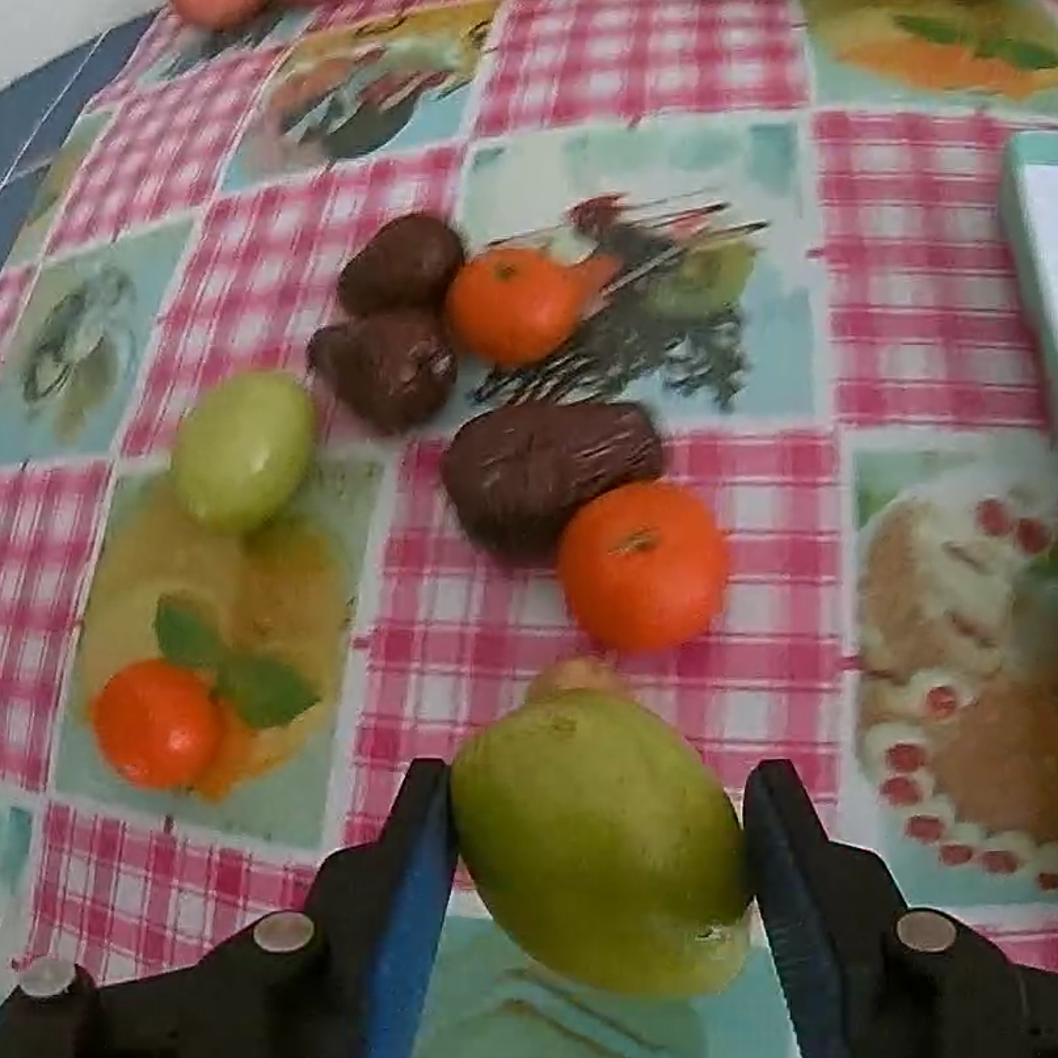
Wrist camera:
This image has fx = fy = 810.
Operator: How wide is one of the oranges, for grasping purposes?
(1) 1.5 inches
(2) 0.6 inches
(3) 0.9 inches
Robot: (1)
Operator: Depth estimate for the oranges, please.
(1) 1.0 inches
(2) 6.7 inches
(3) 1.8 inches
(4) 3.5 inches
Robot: (2)
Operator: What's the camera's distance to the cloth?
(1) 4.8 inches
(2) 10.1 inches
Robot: (2)
